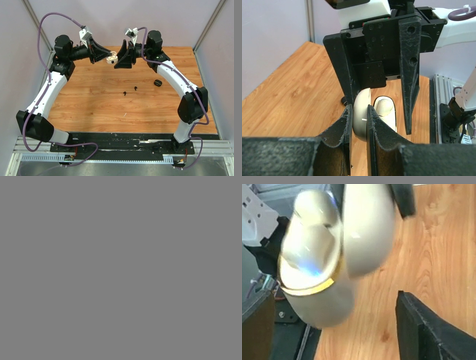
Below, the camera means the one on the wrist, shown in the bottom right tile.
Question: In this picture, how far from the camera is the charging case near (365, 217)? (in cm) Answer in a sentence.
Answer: The distance between the lens and the charging case near (365, 217) is 10 cm.

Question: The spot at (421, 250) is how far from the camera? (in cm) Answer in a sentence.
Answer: Judging by eye, the spot at (421, 250) is 61 cm from the camera.

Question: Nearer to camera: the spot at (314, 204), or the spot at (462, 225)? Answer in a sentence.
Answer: Checking the spot at (314, 204) against the spot at (462, 225), the one with less depth is the spot at (314, 204).

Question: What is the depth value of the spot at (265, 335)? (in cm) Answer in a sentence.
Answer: The spot at (265, 335) lies at roughly 13 cm from the camera.

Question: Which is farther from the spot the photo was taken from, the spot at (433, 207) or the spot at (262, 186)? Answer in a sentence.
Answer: Comparing the spot at (262, 186) and the spot at (433, 207), the more distant object is the spot at (262, 186).

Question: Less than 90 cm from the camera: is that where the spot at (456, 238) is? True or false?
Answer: true

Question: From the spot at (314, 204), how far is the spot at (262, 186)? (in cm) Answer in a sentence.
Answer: Taking depth into account, the spot at (314, 204) and the spot at (262, 186) are 87 cm apart.

